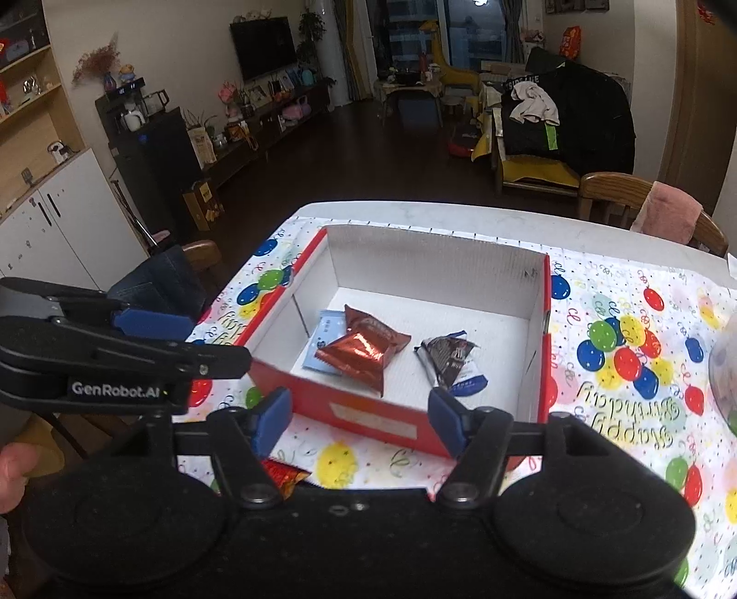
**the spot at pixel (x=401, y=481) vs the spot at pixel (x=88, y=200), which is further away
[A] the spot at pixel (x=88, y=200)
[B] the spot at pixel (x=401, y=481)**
A

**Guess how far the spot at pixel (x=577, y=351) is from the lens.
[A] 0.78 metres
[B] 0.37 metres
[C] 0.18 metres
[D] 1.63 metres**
B

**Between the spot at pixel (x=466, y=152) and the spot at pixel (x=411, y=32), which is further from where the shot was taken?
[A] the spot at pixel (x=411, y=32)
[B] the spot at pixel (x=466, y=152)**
A

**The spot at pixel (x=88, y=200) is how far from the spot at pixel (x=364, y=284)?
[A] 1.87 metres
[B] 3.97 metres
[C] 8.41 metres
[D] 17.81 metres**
A

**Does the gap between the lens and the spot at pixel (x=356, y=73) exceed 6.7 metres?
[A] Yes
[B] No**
B

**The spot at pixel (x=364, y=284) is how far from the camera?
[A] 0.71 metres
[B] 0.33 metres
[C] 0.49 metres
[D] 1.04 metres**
C

